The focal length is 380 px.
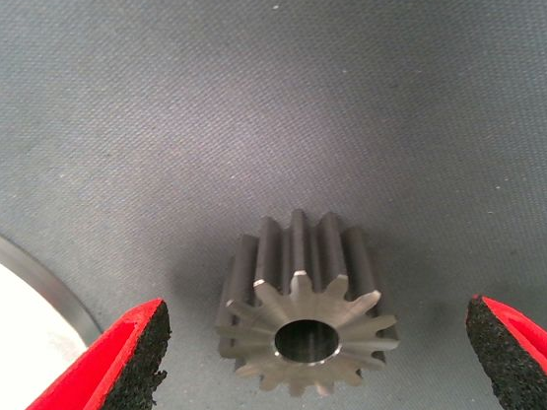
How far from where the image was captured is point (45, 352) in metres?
0.11

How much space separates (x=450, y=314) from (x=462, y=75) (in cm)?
7.0

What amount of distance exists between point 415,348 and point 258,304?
68 mm

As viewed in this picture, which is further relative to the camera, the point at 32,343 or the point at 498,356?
the point at 32,343

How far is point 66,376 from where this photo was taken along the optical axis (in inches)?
2.59

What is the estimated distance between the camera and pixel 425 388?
130 millimetres

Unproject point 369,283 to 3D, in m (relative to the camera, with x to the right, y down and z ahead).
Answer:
(0.020, 0.016, 0.078)

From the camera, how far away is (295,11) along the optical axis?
0.07 metres

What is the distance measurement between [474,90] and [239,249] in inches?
2.53

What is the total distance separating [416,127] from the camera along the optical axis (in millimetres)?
85

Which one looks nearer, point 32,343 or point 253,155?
point 253,155

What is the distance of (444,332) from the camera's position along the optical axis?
0.377 feet

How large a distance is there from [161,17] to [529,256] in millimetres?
108

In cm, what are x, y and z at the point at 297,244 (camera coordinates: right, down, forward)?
(0.5, 0.9, 8.5)

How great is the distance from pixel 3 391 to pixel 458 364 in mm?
151

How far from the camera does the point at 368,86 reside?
3.19 inches

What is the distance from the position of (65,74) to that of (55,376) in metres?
0.09

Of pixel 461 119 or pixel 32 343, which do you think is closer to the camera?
pixel 461 119

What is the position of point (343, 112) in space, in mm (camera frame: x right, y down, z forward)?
(15, -20, 84)

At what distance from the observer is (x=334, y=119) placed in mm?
85

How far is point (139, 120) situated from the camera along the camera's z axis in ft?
0.28
